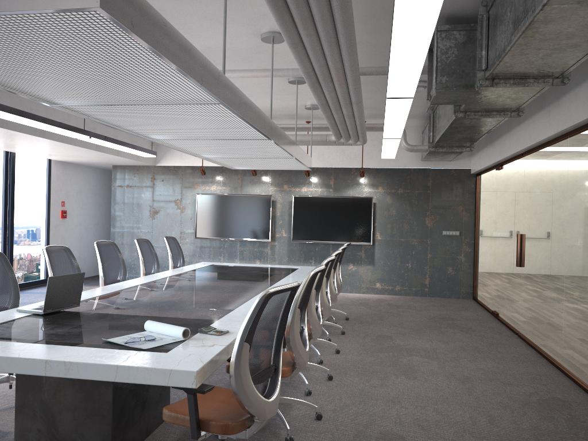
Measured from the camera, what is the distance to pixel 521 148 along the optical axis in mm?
6465

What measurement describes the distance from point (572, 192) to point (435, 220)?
4.95m

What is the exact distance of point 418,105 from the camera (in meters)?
8.15

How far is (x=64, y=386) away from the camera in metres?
2.99

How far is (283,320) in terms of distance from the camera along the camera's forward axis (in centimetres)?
288

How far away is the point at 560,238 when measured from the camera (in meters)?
5.38

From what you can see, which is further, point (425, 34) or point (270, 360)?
point (270, 360)

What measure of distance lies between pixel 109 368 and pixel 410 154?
8.45 metres

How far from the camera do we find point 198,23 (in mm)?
4914

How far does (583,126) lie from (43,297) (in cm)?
851

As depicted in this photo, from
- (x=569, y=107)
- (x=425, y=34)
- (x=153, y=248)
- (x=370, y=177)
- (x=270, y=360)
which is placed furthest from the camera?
(x=370, y=177)

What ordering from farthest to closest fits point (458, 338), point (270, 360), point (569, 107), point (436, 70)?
point (458, 338)
point (569, 107)
point (436, 70)
point (270, 360)

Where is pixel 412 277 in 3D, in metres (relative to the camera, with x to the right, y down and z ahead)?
(2.34, 1.13, 10.09)

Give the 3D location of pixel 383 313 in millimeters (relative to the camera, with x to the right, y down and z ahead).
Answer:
(1447, 1494, 8201)

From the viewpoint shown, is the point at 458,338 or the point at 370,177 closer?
the point at 458,338

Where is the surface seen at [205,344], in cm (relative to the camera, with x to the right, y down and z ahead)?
(-51, 73, 297)

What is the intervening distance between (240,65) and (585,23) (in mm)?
4120

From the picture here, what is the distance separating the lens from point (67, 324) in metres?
3.42

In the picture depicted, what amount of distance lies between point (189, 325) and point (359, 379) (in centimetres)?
201

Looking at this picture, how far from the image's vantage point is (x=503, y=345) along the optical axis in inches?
245

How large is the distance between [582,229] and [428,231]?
5228 mm

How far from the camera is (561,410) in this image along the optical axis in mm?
4125

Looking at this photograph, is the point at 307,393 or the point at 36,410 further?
the point at 307,393
